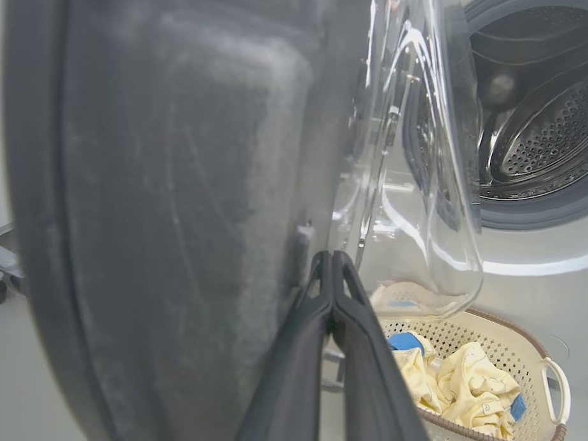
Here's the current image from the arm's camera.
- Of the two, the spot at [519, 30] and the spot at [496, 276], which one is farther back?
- The spot at [496, 276] is deeper.
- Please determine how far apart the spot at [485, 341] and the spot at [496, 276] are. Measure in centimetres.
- ~13.5 cm
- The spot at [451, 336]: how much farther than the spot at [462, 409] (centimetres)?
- Approximately 10.3 cm.
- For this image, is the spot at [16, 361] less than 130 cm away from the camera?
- yes
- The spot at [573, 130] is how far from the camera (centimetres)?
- Estimated at 37.8 cm.
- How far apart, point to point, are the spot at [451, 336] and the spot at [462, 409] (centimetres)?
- ~13.1 cm
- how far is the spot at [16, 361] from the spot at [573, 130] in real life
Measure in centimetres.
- They're about 95.9 cm apart.
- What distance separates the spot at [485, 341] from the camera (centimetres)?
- The camera is 52.8 cm from the spot at [485, 341].
